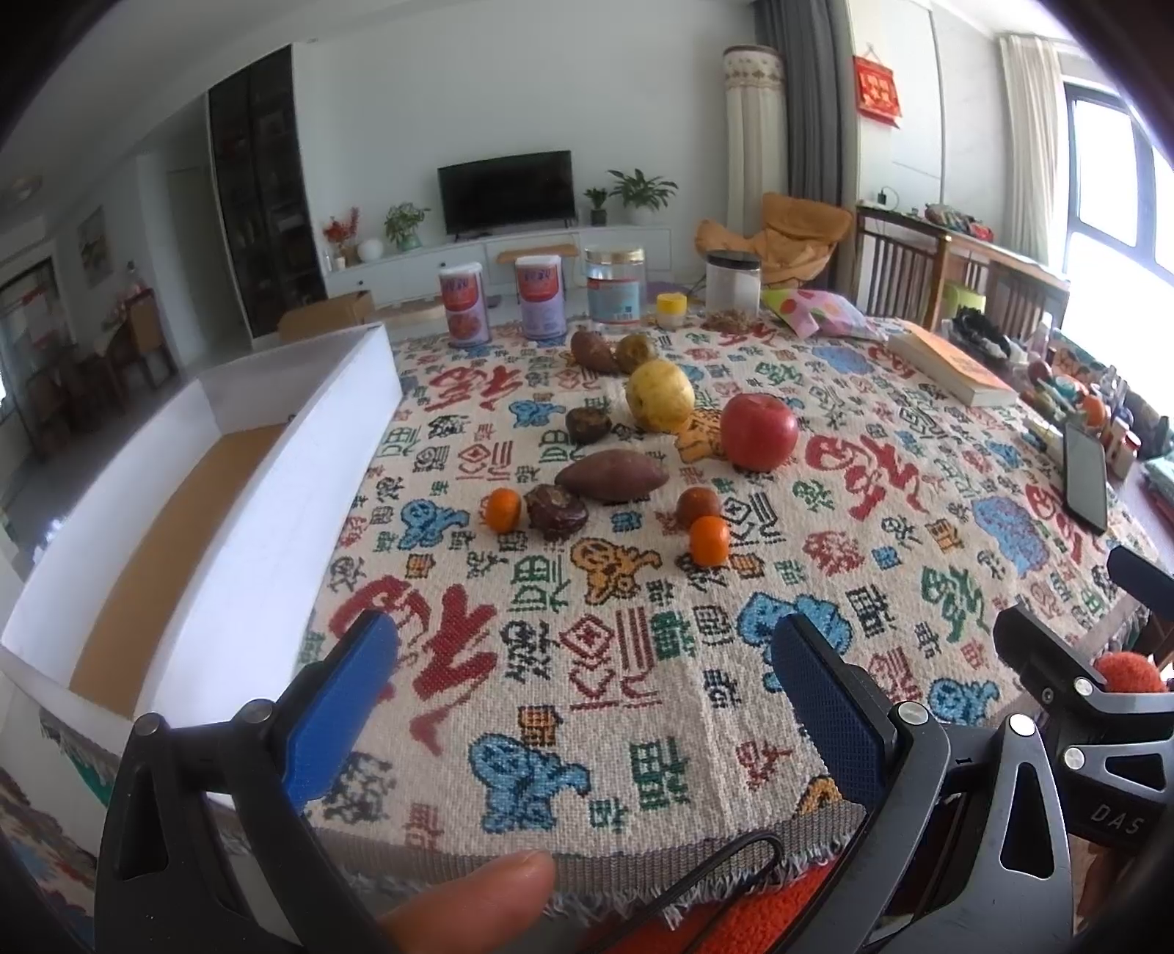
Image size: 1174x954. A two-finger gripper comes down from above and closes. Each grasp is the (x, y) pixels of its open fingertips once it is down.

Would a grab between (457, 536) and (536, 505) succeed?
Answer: No

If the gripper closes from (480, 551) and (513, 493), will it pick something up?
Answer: Yes

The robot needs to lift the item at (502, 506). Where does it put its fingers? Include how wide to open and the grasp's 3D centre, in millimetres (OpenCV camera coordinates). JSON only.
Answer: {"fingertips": [[476, 553], [528, 492]], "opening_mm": 71, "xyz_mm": [-58, 26, 334]}

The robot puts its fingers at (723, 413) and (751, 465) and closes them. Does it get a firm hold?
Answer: Yes

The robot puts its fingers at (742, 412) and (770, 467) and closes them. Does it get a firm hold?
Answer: Yes

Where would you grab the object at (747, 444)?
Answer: [[716, 448], [801, 433]]

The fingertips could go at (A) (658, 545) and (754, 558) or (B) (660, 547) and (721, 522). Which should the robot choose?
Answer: A

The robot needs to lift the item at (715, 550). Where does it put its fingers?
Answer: [[672, 550], [740, 555]]

